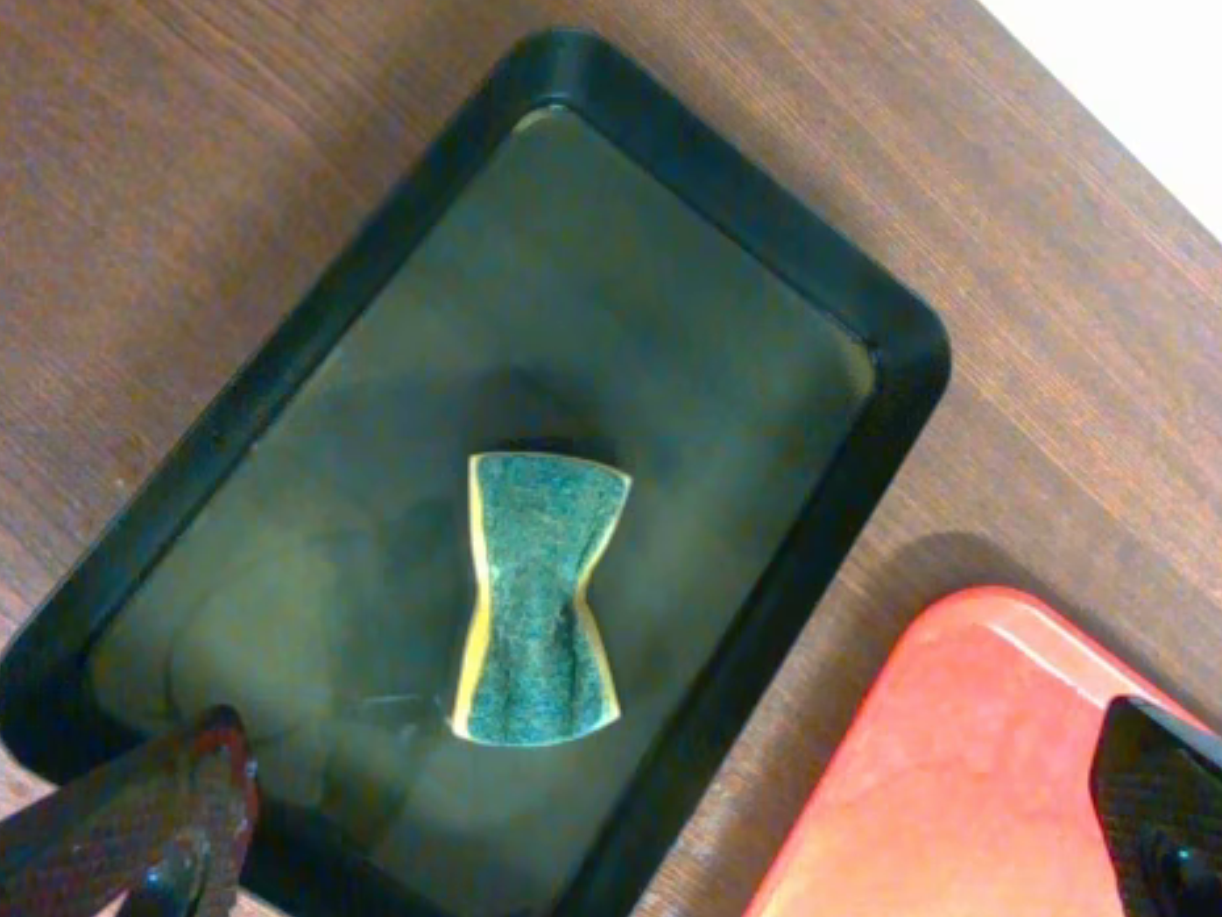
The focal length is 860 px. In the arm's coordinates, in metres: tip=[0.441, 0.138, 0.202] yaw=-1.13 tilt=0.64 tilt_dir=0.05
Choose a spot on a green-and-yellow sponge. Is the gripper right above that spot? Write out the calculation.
Green-and-yellow sponge: pixel (542, 600)
Spot straight below the gripper: (516, 623)
Offset right in the image ~ 0.008 m
Offset up in the image ~ 0.007 m
Image right, in the arm's axes = (cos(yaw), sin(yaw)) = (cos(-1.13), sin(-1.13)) = (0.427, -0.904)
Image up, in the arm's axes = (-sin(yaw), cos(yaw)) = (0.904, 0.427)
Move = offset right * image right + offset up * image up = 0.008 * (0.427, -0.904) + 0.007 * (0.904, 0.427) = (0.010, -0.004) m
Target = tip + move = (0.441, 0.138) + (0.010, -0.004) = (0.451, 0.134) m
Distance to move = sqrt(0.010**2 + (-0.004)**2) = 0.011 m
Lined up (within 0.02 m)? 0.011 < 0.02, so yes
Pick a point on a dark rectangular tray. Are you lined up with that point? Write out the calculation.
Dark rectangular tray: pixel (705, 319)
Spot straight below the gripper: (516, 623)
Offset right in the image ~ 0.071 m
Offset up in the image ~ 0.113 m
Image right, in the arm's axes = (cos(yaw), sin(yaw)) = (cos(-1.13), sin(-1.13)) = (0.427, -0.904)
Image up, in the arm's axes = (-sin(yaw), cos(yaw)) = (0.904, 0.427)
Move = offset right * image right + offset up * image up = 0.071 * (0.427, -0.904) + 0.113 * (0.904, 0.427) = (0.132, -0.016) m
Target = tip + move = (0.441, 0.138) + (0.132, -0.016) = (0.573, 0.122) m
Distance to move = sqrt(0.132**2 + (-0.016)**2) = 0.133 m
Lined up (within 0.02 m)? 0.133 >= 0.02, so no
